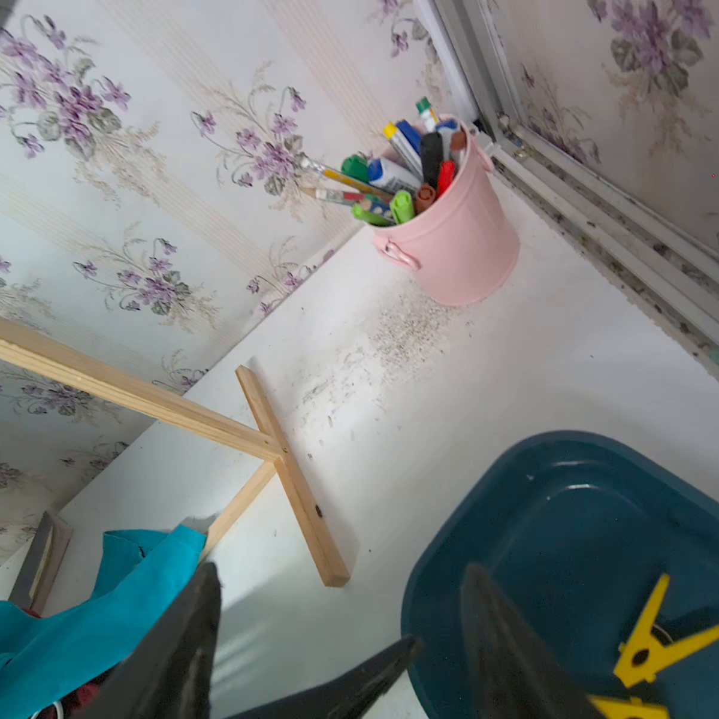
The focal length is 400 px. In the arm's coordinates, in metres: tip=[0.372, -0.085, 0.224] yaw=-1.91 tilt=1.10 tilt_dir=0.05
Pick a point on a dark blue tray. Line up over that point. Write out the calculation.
Dark blue tray: pixel (576, 520)
Going straight down, the gripper lands at: (549, 596)
Offset right in the image ≈ 0.026 m
Offset up in the image ≈ 0.039 m
Image right, in the arm's axes = (cos(yaw), sin(yaw)) = (cos(-1.91), sin(-1.91)) = (-0.333, -0.943)
Image up, in the arm's axes = (-sin(yaw), cos(yaw)) = (0.943, -0.333)
Move = offset right × image right + offset up × image up = 0.026 × (-0.333, -0.943) + 0.039 × (0.943, -0.333) = (0.028, -0.038) m
Goal = tip + move = (0.372, -0.085) + (0.028, -0.038) = (0.400, -0.123) m
Distance to move = √(0.028² + (-0.038)²) = 0.047 m
Lined up already (within 0.02 m)? 0.047 ≥ 0.02, so no
